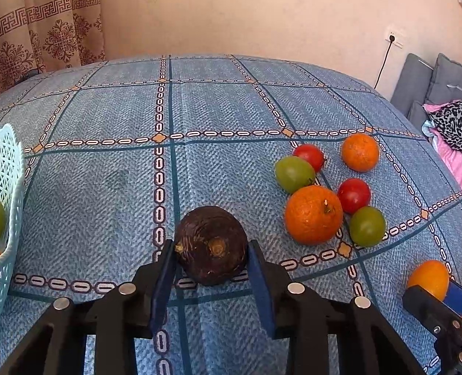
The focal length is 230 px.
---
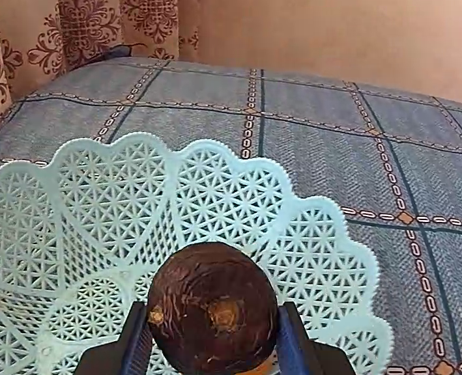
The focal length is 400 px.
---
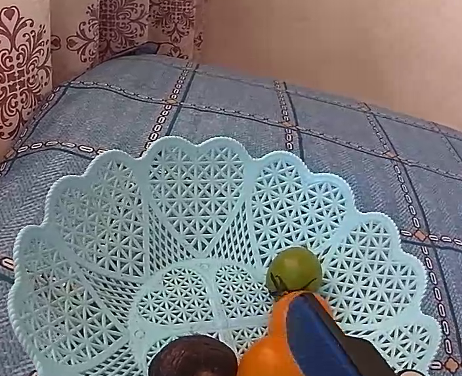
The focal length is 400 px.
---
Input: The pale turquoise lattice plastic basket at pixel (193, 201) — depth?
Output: ~10.4 inches.
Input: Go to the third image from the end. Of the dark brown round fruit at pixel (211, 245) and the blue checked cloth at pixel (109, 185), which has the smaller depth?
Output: The dark brown round fruit.
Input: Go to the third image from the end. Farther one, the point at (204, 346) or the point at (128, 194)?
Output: The point at (128, 194).
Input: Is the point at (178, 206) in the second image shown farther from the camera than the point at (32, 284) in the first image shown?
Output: Yes.
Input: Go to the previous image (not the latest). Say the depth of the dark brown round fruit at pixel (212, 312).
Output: ~4.1 inches.
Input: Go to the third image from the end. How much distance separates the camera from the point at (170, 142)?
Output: ~7.4 inches.
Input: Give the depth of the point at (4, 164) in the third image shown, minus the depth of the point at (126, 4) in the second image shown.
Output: -15.2 inches.
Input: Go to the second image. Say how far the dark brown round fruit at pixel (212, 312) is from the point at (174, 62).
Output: ~18.7 inches.
